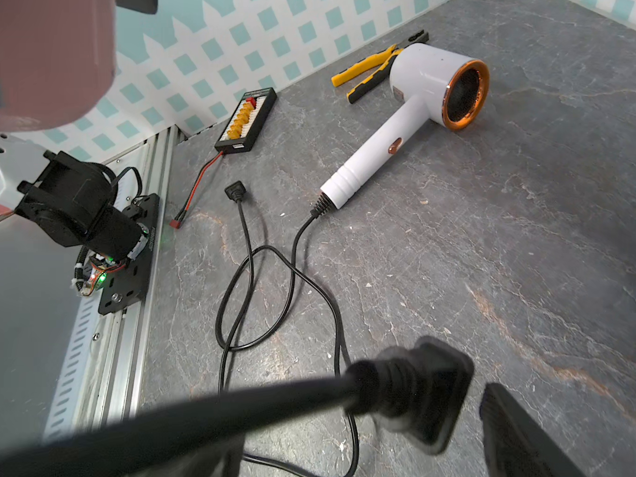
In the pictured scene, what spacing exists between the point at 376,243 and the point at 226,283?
19.6cm

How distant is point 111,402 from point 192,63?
551 millimetres

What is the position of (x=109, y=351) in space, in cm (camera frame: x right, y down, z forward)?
(-25.9, 13.4, 43.2)

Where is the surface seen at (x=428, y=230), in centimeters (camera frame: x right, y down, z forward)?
(12.2, -0.8, 32.9)

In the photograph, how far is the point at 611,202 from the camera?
261mm

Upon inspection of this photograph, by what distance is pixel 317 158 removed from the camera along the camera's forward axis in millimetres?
470

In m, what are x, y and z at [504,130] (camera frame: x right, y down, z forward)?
(0.227, -0.122, 0.356)

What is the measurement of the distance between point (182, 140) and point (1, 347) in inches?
17.10

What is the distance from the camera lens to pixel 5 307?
58.5 cm

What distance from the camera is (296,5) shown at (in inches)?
23.75

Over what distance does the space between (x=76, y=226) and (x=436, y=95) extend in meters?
0.464

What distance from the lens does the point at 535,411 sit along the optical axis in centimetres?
21.3

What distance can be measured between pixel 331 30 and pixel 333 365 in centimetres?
61.0

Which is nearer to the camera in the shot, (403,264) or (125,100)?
(403,264)

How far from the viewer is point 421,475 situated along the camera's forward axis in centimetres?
22.6

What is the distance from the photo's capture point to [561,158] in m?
0.305

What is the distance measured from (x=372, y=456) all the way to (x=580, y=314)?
0.199 meters

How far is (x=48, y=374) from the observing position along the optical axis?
1.485 ft

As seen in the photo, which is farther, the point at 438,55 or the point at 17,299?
the point at 17,299

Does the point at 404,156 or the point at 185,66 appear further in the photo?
the point at 185,66

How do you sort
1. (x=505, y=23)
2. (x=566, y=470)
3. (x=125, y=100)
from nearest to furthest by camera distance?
(x=566, y=470), (x=505, y=23), (x=125, y=100)

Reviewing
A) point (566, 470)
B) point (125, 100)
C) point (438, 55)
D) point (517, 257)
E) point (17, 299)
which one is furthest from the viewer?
point (125, 100)

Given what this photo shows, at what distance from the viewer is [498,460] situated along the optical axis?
0.074 meters
